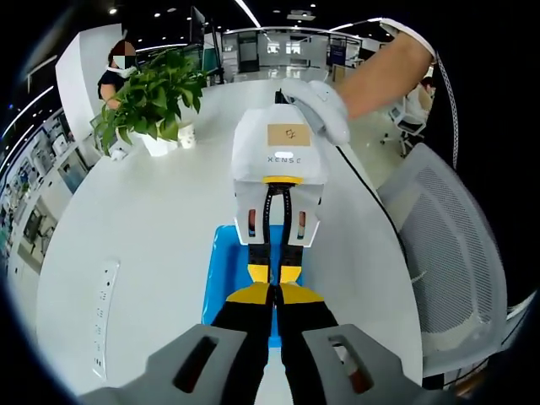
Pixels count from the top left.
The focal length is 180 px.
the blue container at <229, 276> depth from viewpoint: 25 cm
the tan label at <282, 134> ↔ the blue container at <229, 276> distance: 23 cm
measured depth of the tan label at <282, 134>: 10 cm
